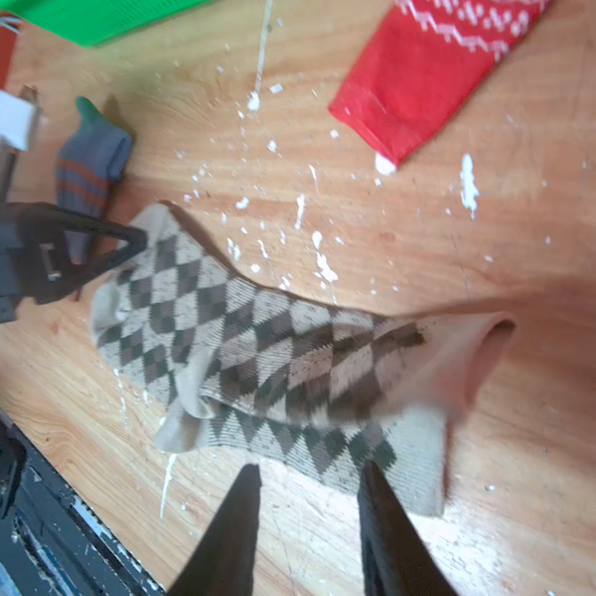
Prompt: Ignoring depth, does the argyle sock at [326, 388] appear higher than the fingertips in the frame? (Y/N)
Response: Y.

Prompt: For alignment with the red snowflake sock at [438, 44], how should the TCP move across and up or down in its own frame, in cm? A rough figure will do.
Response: In the tool frame, pointing the fingers straight at the red snowflake sock at [438, 44] calls for a shift of 7 cm right and 12 cm up.

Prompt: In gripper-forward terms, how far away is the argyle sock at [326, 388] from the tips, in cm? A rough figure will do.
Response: 8 cm ahead.

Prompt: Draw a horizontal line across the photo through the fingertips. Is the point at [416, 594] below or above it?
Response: In the photo, the point at [416, 594] is below the fingertips.

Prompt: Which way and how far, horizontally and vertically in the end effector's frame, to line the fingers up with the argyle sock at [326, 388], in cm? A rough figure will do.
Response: The sideways and vertical offset from the gripper's axis to the argyle sock at [326, 388] is 1 cm right and 4 cm down.

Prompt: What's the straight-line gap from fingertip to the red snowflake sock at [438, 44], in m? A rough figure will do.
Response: Around 0.21 m to the red snowflake sock at [438, 44].

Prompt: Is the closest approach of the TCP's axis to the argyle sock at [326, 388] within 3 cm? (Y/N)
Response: N

